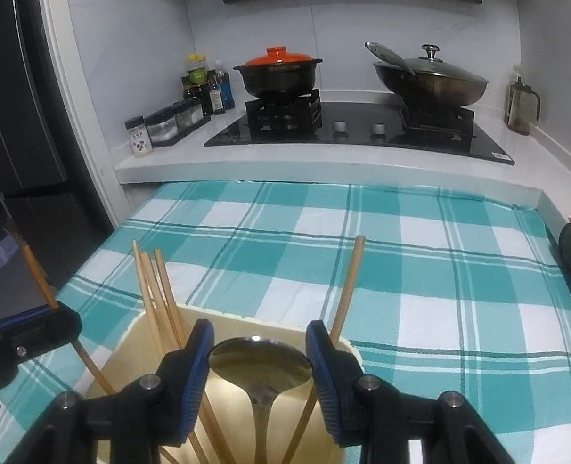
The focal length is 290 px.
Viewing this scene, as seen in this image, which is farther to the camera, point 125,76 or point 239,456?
point 125,76

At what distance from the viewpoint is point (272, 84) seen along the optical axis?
703mm

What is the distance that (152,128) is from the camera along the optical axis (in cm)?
71.4

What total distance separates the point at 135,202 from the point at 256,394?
2.600 ft

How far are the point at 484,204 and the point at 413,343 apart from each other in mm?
354

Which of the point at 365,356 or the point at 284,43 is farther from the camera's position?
the point at 284,43

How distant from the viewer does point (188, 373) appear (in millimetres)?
79

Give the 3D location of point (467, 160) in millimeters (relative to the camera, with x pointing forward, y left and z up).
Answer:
(512, -385, 154)

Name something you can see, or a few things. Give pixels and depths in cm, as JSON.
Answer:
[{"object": "metal spoon", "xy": [261, 367], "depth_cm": 10.5}, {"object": "cream utensil holder", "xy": [132, 348], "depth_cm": 17.5}]

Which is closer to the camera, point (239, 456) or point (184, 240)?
point (239, 456)

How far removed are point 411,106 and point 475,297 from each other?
1.794 feet

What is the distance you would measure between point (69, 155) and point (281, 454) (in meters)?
0.82

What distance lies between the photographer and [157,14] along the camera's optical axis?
2.351 ft

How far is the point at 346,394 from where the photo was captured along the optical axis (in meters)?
0.07

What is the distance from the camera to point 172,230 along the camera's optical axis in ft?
1.65

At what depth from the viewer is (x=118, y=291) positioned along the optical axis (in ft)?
1.26

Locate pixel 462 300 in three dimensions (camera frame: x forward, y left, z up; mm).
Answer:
(314, -229, -82)

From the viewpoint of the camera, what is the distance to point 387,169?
0.51 m
